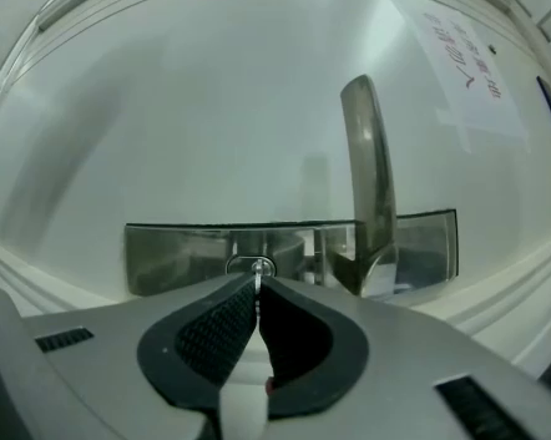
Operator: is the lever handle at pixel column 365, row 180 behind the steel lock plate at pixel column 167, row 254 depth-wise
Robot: No
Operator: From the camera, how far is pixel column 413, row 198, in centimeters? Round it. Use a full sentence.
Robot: In this image, the depth of pixel column 413, row 198 is roughly 17 centimeters.
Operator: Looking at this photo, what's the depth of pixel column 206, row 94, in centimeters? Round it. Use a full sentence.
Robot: Measured from the camera, pixel column 206, row 94 is 17 centimeters away.
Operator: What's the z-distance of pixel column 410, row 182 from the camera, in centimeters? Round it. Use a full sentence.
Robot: The range from the camera to pixel column 410, row 182 is 16 centimeters.
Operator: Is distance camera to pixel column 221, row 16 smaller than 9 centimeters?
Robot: No
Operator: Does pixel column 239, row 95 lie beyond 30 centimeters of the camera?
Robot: No
